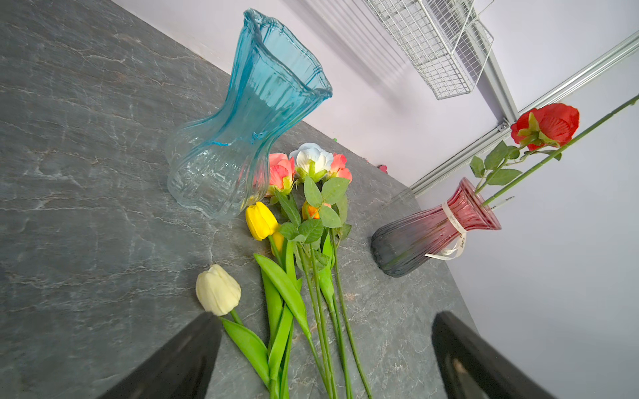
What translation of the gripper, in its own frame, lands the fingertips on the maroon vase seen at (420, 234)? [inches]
Right by 7.4 in / down by 6.5 in / forward by 11.3 in.
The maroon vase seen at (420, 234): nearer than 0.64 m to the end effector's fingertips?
Yes.
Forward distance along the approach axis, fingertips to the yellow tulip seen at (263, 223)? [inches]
Approx. 6.7 in.
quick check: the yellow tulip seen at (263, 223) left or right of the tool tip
Left.
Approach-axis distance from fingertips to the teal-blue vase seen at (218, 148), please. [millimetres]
Approx. 149 mm.
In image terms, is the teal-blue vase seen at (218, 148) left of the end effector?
Yes.
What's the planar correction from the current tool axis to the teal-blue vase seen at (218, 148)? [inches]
Left by 3.9 in / up by 1.2 in.
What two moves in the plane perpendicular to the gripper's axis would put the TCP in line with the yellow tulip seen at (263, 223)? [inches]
Left by 2.9 in / down by 2.5 in.
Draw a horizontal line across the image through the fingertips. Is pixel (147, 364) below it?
Yes.
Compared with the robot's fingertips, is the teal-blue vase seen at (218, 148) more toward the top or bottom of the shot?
Top.
